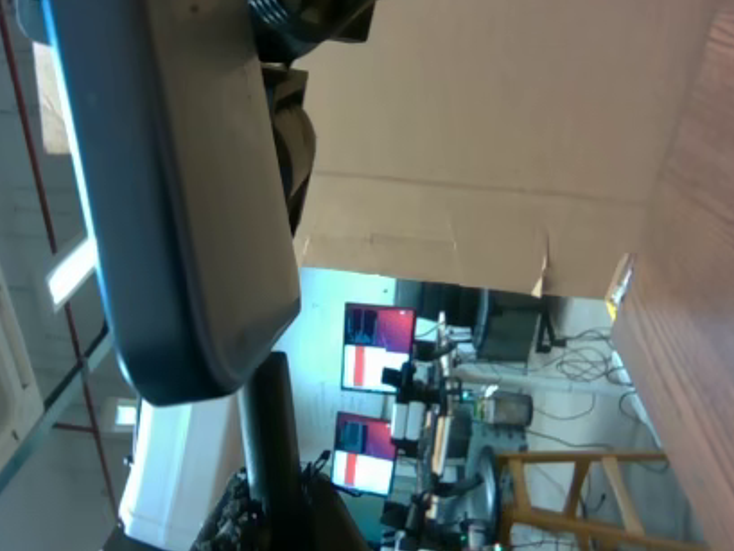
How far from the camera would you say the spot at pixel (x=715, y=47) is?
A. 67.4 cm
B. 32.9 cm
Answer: A. 67.4 cm
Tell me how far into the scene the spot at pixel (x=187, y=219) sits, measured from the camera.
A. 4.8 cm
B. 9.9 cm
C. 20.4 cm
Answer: A. 4.8 cm
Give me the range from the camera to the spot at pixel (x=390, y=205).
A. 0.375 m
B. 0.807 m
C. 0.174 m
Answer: B. 0.807 m
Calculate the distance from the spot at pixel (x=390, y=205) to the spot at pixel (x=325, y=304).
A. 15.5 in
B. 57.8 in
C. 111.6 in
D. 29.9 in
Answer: C. 111.6 in
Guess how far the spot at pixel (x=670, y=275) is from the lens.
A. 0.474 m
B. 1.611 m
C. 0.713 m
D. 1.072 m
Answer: C. 0.713 m
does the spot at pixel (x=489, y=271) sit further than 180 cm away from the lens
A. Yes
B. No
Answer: B. No
